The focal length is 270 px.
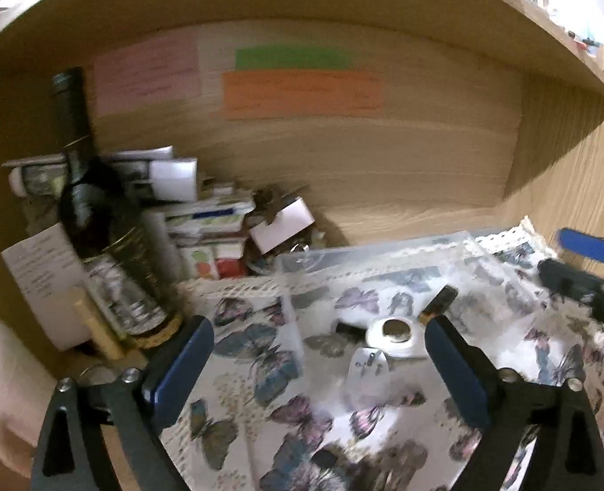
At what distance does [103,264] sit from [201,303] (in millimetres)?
148

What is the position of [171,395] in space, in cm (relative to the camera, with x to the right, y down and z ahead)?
(-4.2, 4.7, 7.0)

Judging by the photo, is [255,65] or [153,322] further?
[255,65]

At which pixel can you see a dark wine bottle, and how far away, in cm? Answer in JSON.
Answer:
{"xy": [98, 214], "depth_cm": 15.3}

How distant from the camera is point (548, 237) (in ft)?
1.116

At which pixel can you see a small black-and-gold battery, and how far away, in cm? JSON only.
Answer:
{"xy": [441, 302], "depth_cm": 29.9}

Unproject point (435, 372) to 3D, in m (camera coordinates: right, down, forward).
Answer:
(0.136, 0.133, 0.233)

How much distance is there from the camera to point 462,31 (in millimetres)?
182

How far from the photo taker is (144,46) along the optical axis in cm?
21.7

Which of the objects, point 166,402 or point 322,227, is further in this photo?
point 322,227

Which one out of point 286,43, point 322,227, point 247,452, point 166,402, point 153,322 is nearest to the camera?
point 166,402

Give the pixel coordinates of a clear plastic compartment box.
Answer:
[363, 262]

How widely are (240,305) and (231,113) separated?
0.230m

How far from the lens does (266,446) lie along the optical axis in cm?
18.2

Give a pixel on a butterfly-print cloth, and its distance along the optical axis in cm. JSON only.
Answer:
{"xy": [301, 434], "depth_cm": 19.2}

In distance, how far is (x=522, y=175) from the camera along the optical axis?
1.258ft

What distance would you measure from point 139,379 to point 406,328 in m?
0.235

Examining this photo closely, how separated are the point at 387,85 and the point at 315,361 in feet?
1.152

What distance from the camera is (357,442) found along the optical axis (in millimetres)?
183

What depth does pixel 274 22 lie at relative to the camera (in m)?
0.236

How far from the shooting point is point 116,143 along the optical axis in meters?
0.277
